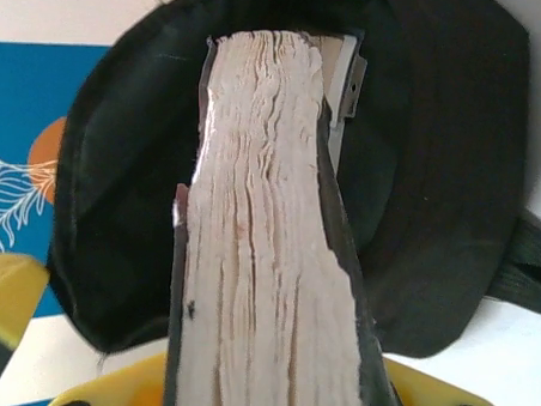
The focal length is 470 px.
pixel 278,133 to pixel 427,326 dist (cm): 24.4
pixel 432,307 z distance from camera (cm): 28.0
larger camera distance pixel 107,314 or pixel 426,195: pixel 107,314
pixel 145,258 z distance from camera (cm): 28.1
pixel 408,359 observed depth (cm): 38.0
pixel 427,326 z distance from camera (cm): 29.4
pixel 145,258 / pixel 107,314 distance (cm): 3.8
